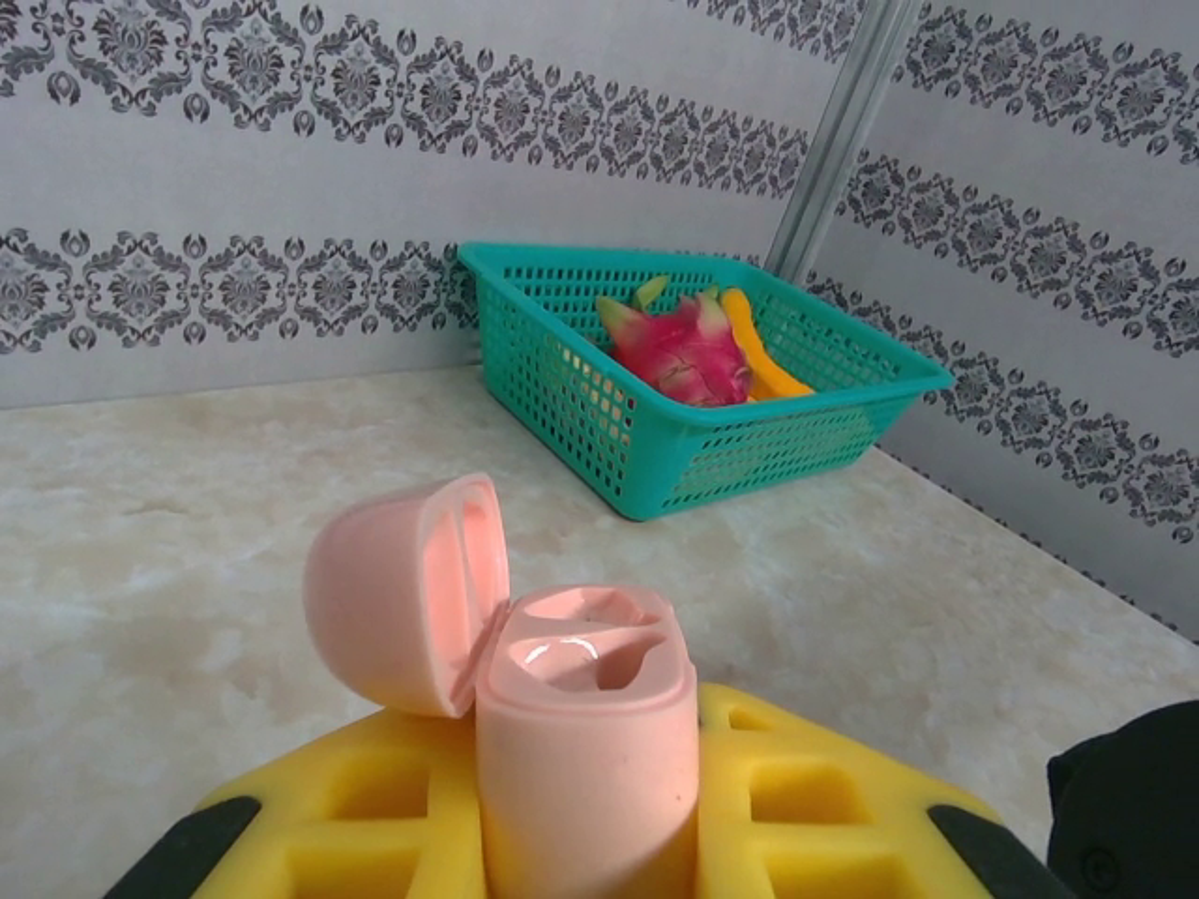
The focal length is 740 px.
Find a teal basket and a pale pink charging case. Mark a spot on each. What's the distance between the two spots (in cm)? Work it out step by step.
Teal basket: at (660, 457), depth ≈ 43.9 cm
Pale pink charging case: at (576, 675), depth ≈ 7.5 cm
Offset across the image ≈ 4.9 cm
Depth offset = 43.9 - 7.5 = 36.4 cm
Straight-line distance = sqrt(offset across the image^2 + depth offset^2) = sqrt(4.9^2 + 36.4^2) = 36.7 cm
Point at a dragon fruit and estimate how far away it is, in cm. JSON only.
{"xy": [684, 354], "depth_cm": 52.6}
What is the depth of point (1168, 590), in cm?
62.4
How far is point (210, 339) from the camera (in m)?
0.468
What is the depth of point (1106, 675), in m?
0.483
